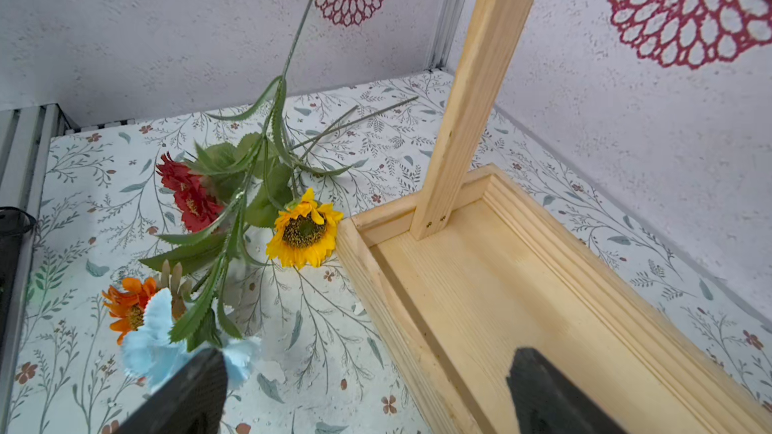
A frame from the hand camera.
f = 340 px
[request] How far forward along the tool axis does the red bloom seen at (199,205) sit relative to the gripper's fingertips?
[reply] Approx. 24.4 centimeters.
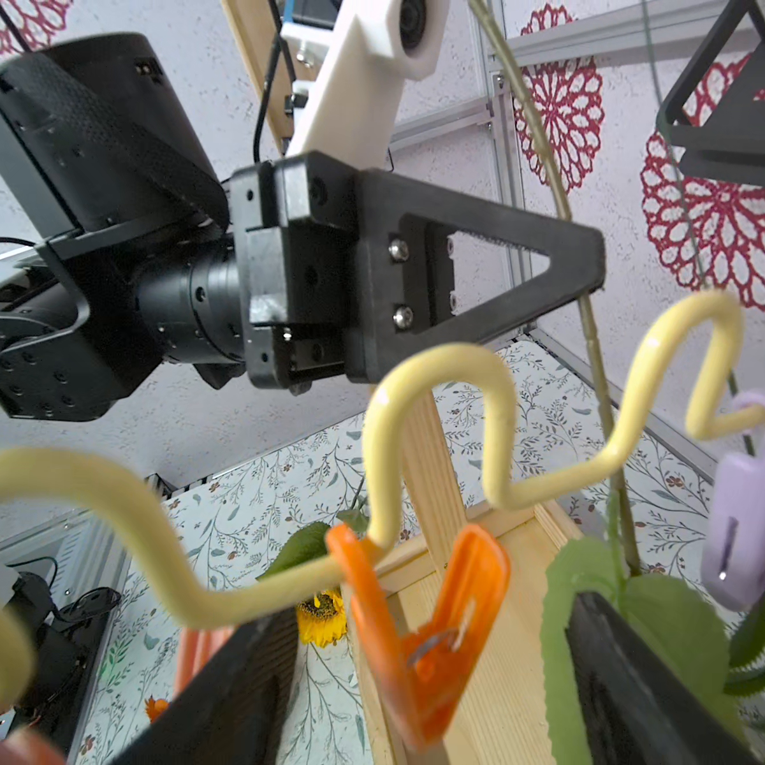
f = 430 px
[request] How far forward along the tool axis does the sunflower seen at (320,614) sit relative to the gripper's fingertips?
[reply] Approx. 23.9 centimeters.
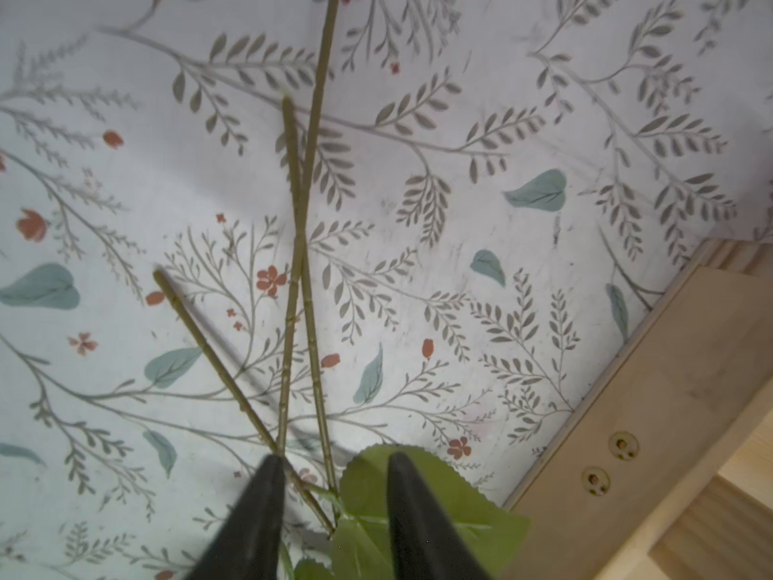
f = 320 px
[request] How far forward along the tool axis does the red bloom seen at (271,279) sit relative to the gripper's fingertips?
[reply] Approx. 6.9 centimeters.
